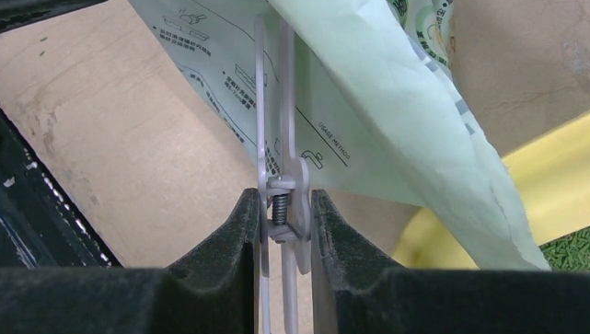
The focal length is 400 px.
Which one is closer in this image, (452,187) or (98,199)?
(452,187)

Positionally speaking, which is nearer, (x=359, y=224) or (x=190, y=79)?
(x=190, y=79)

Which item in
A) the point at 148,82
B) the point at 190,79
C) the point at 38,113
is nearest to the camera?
the point at 190,79

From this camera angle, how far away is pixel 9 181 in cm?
36.4

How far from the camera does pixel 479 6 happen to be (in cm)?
27.0

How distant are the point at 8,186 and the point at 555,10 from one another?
46.5cm

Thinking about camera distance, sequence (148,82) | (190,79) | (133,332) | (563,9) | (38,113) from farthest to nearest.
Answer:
(38,113), (148,82), (563,9), (190,79), (133,332)

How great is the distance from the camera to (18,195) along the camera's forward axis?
36.2cm

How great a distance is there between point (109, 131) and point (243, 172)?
128 mm

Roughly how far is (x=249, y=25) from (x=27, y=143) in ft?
0.988

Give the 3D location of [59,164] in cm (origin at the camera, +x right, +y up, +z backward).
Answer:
(-21.2, 0.2, -35.5)

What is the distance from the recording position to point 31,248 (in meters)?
0.358

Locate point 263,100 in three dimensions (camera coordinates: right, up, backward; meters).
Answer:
(-0.014, 0.029, -0.173)

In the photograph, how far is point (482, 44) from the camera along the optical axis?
270 millimetres

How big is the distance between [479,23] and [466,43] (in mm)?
16

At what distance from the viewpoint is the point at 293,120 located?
16.7 cm

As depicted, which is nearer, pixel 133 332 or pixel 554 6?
pixel 133 332

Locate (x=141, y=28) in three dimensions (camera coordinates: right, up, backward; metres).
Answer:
(-0.130, 0.118, -0.332)

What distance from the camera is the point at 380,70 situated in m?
0.095

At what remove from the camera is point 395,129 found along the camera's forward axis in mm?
101

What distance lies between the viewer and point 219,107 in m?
0.219

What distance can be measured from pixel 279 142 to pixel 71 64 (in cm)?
27.3

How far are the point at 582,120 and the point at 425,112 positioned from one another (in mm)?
139
